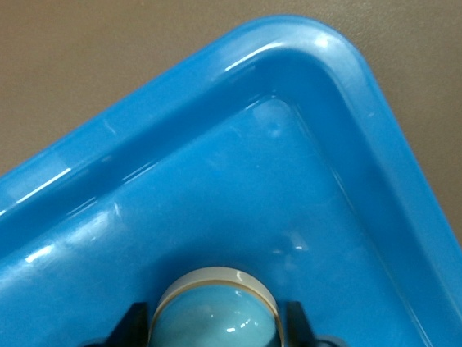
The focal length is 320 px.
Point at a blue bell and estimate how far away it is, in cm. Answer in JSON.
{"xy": [216, 330], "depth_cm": 12.5}
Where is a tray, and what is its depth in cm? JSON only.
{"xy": [317, 98], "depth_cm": 13.1}
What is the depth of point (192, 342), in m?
0.12
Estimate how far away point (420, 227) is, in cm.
12.5
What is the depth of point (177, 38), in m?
0.14
